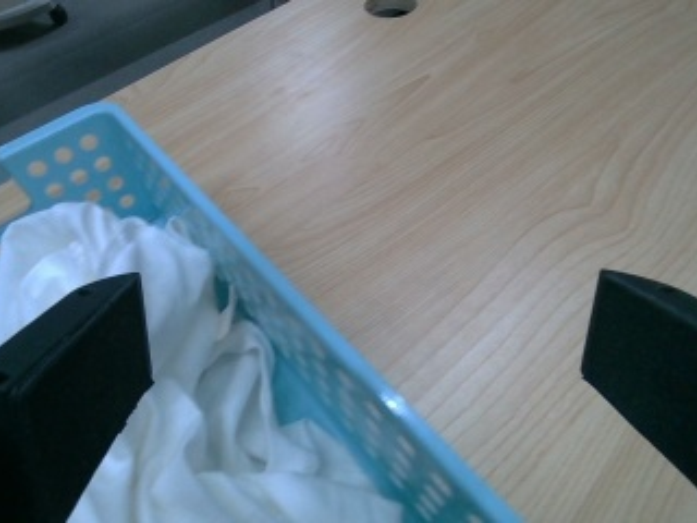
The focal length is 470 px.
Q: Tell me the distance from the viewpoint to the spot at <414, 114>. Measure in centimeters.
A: It's roughly 35.4 cm from the lens.
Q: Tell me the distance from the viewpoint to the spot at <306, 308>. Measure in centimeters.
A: It's roughly 16.7 cm from the lens.
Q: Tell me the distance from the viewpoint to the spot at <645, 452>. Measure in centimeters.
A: It's roughly 21.5 cm from the lens.
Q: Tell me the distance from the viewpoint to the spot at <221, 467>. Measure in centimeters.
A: It's roughly 18.8 cm from the lens.
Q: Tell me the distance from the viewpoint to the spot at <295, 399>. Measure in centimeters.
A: It's roughly 22.8 cm from the lens.
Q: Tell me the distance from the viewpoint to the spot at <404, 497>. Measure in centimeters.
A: It's roughly 18.8 cm from the lens.
